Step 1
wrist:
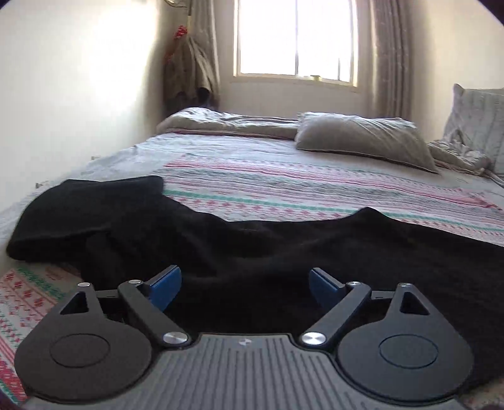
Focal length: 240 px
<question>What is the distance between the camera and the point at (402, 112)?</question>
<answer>194.3 cm.</answer>
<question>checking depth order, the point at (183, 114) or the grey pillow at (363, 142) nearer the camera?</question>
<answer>The grey pillow at (363, 142).</answer>
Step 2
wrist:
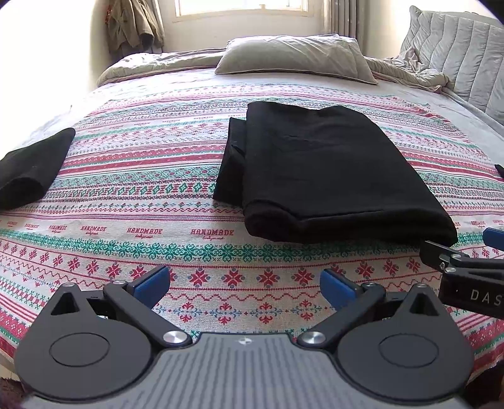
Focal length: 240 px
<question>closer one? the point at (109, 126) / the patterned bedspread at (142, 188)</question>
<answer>The patterned bedspread at (142, 188).</answer>
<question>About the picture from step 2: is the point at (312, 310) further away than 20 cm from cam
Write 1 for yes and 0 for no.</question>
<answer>0</answer>
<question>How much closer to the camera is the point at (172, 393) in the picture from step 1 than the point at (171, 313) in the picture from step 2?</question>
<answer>11.4 cm.</answer>
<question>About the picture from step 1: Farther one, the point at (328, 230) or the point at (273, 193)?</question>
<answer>The point at (273, 193).</answer>
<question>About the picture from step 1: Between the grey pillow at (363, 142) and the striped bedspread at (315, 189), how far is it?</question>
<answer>50.1 cm.</answer>
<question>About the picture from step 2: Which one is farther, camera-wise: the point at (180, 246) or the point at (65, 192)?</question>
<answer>The point at (65, 192).</answer>
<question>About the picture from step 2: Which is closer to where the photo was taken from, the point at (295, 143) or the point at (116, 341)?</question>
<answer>The point at (116, 341).</answer>
